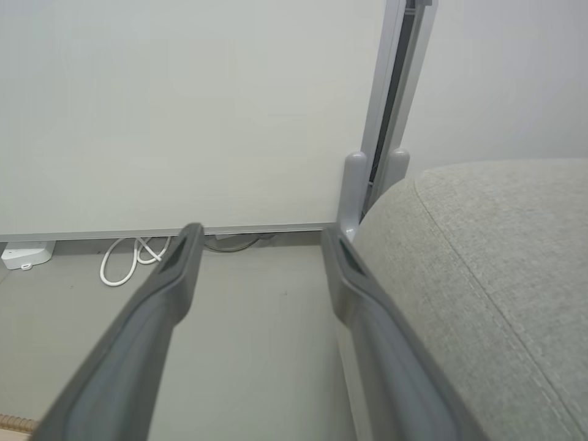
Query: In the actual world, point (578,372) is how far from point (297,210) in inches? Digits only.
Result: 20
Query: Find the depth of point (491,41). Answer in inches. Digits only.
Result: 19
Query: Need depth of point (578,372) from the camera. Answer in inches. Digits only.
Result: 5
Query: What's the camera's distance to point (297,210) in inches? Digits only.
Result: 25
Query: Which one's further back, point (3,54) or point (557,346)?
Result: point (3,54)
